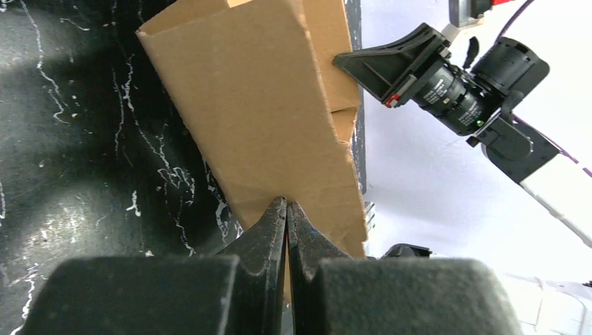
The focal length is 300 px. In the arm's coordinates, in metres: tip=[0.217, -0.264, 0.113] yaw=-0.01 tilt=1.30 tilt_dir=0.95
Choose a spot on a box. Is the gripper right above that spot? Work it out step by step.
Box: at (241, 54)
Spot straight below the gripper: (246, 204)
Offset right in the picture: about -0.037 m
Offset up in the picture: about 0.063 m
Picture right, in the arm's axes = (cos(yaw), sin(yaw)) = (cos(-0.01), sin(-0.01)) = (1.000, -0.010)
Picture up, in the arm's axes = (-sin(yaw), cos(yaw)) = (0.010, 1.000)
Move = offset right * picture right + offset up * picture up = -0.037 * (1.000, -0.010) + 0.063 * (0.010, 1.000) = (-0.036, 0.063) m
New position = tip + move = (0.217, -0.264) + (-0.036, 0.063) = (0.181, -0.201) m
Length of the move = sqrt((-0.036)^2 + 0.063^2) = 0.073 m
Lined up (within 0.02 m)? 0.073 >= 0.02, so no
